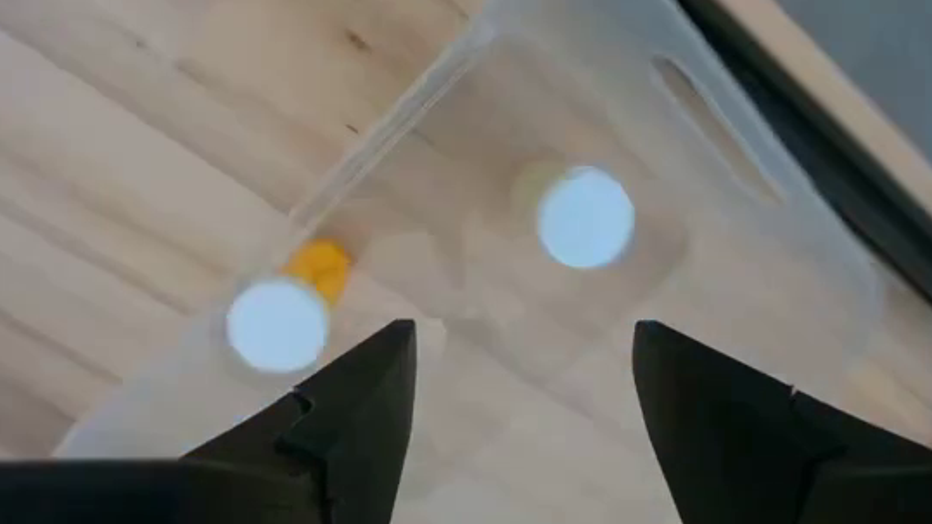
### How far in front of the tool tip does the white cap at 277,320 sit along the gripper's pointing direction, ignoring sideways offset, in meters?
The forward offset of the white cap at 277,320 from the gripper's fingertips along the gripper's pointing direction is 0.040 meters.

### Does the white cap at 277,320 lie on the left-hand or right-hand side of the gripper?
Compared with the jaws, the white cap at 277,320 is off to the left.

